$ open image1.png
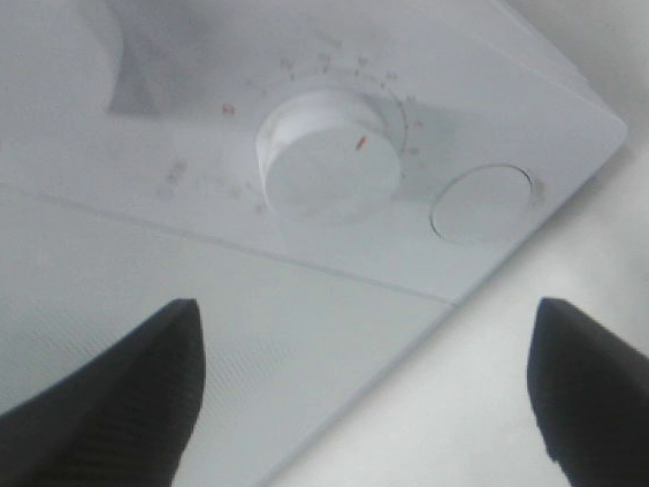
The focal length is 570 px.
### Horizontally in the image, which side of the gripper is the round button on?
Right

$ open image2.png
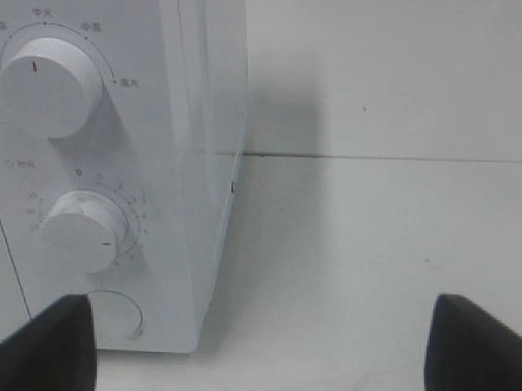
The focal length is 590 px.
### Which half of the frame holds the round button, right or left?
Left

